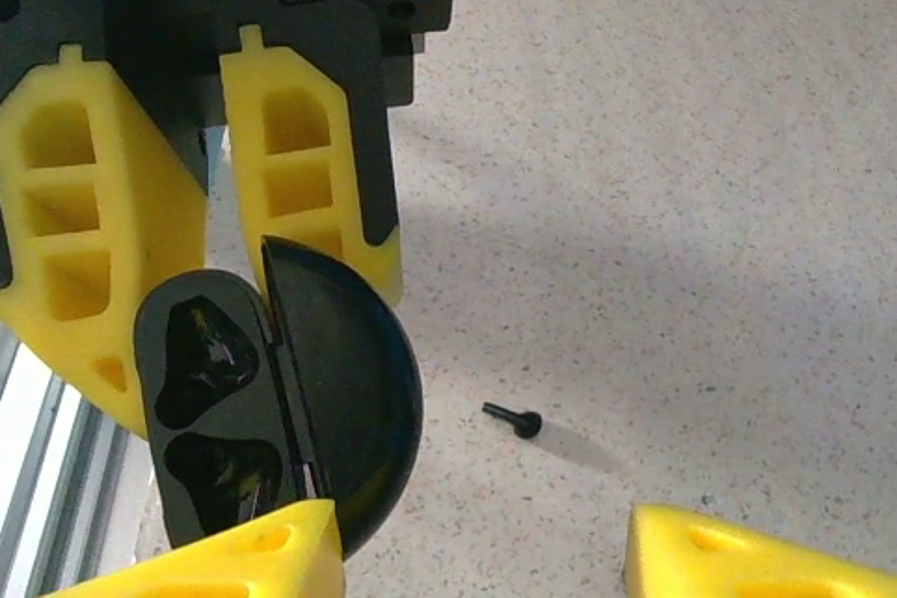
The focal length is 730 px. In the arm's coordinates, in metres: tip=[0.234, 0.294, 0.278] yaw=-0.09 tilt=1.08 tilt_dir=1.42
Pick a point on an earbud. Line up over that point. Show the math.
Earbud: pixel (514, 416)
Where the gripper would land: below the image
Error right in the image: about 0.045 m
Error up in the image: about 0.134 m
Image right, in the arm's axes = (cos(yaw), sin(yaw)) = (cos(-0.09), sin(-0.09)) = (0.996, -0.090)
Image up, in the arm's axes = (-sin(yaw), cos(yaw)) = (0.090, 0.996)
Move = error right * image right + error up * image up = 0.045 * (0.996, -0.090) + 0.134 * (0.090, 0.996) = (0.057, 0.129) m
Goal = tip + move = (0.234, 0.294) + (0.057, 0.129) = (0.291, 0.423) m
Length of the move = sqrt(0.057^2 + 0.129^2) = 0.141 m
Lined up already (within 0.02 m)? 0.141 >= 0.02, so no
